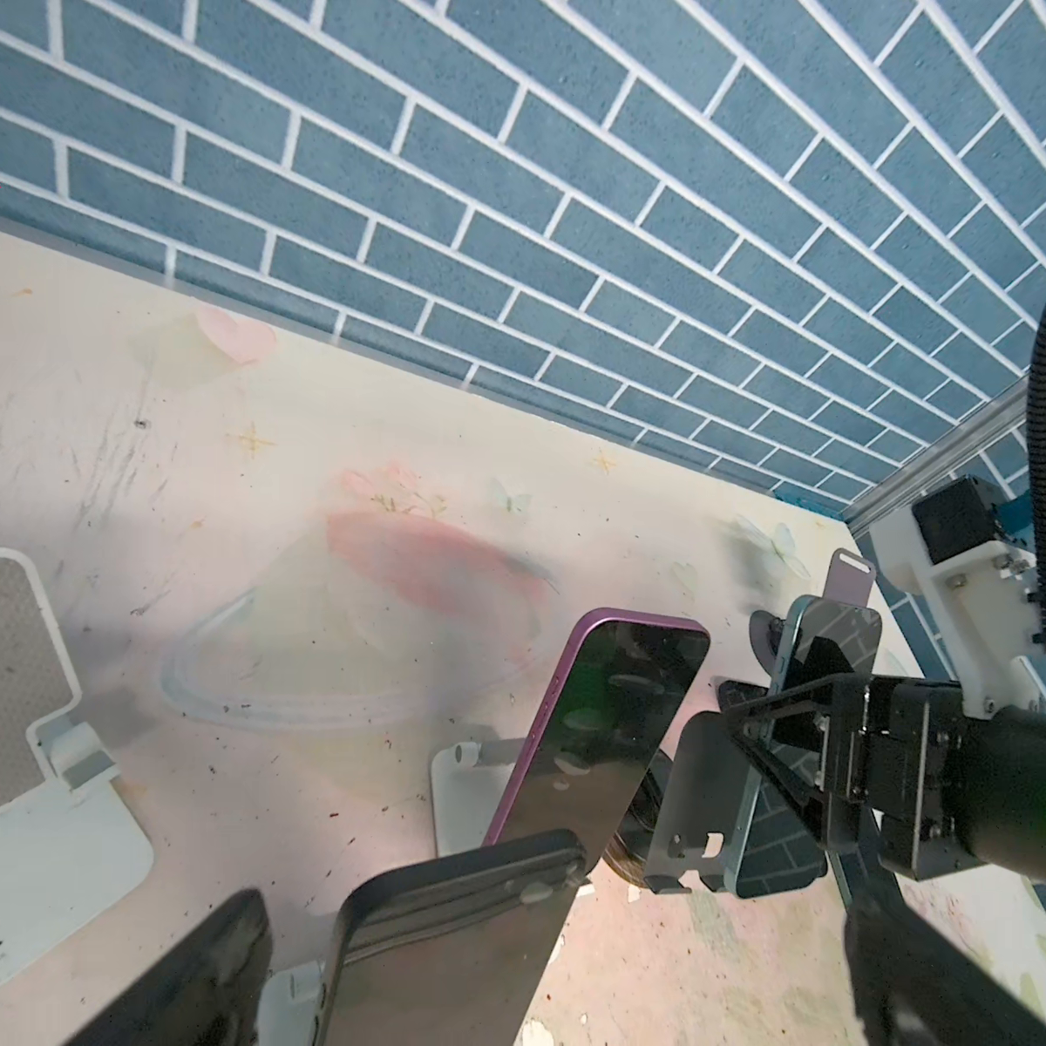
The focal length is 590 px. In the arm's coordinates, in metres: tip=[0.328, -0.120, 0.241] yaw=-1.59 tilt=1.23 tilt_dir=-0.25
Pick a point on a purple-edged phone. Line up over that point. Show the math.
Purple-edged phone: pixel (625, 673)
Where the gripper would land: (398, 957)
Offset right in the image ≈ 0.081 m
Offset up in the image ≈ 0.099 m
Image right, in the arm's axes = (cos(yaw), sin(yaw)) = (cos(-1.59), sin(-1.59)) = (-0.019, -1.000)
Image up, in the arm's axes = (-sin(yaw), cos(yaw)) = (1.000, -0.019)
Move = offset right * image right + offset up * image up = 0.081 * (-0.019, -1.000) + 0.099 * (1.000, -0.019) = (0.097, -0.083) m
Goal = tip + move = (0.328, -0.120) + (0.097, -0.083) = (0.425, -0.203) m
Distance to move = sqrt(0.097^2 + (-0.083)^2) = 0.128 m
Lined up to begin with (within 0.02 m)? 0.128 >= 0.02, so no
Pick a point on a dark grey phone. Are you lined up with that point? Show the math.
Dark grey phone: pixel (445, 934)
Where the gripper would land: (398, 957)
Offset right in the image ≈ 0.012 m
Offset up in the image ≈ 0.005 m
Image right, in the arm's axes = (cos(yaw), sin(yaw)) = (cos(-1.59), sin(-1.59)) = (-0.019, -1.000)
Image up, in the arm's axes = (-sin(yaw), cos(yaw)) = (1.000, -0.019)
Move = offset right * image right + offset up * image up = 0.012 * (-0.019, -1.000) + 0.005 * (1.000, -0.019) = (0.005, -0.012) m
Goal = tip + move = (0.328, -0.120) + (0.005, -0.012) = (0.333, -0.132) m
Distance to move = sqrt(0.005^2 + (-0.012)^2) = 0.013 m
Lined up (within 0.02 m)? 0.013 < 0.02, so yes
